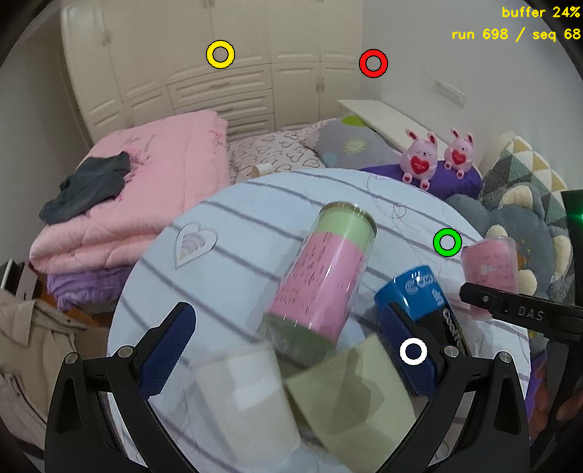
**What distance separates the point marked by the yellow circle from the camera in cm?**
115.5

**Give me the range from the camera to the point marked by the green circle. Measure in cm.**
25.7

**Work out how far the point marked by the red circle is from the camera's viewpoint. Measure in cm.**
128.9

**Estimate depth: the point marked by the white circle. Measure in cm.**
7.2

